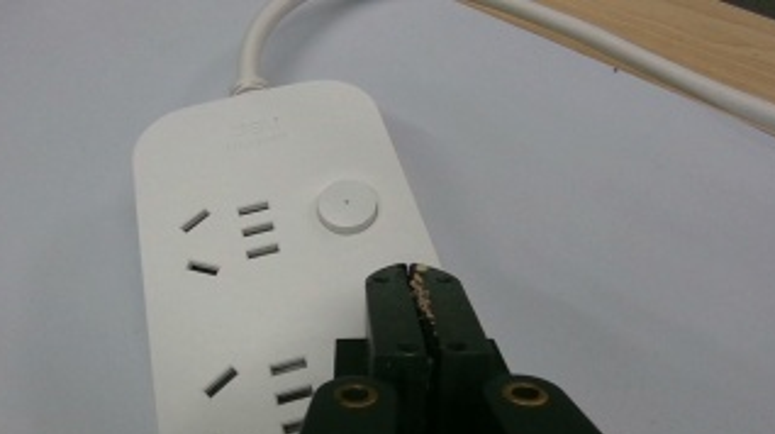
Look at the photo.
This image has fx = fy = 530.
The straight-line distance between the strip at (218, 184) and the round button at (347, 206) is 0.03 m.
The distance from the camera to the strip at (218, 184) comes out to 0.13 m.
Measured from the camera, the round button at (347, 206) is 0.13 m away.
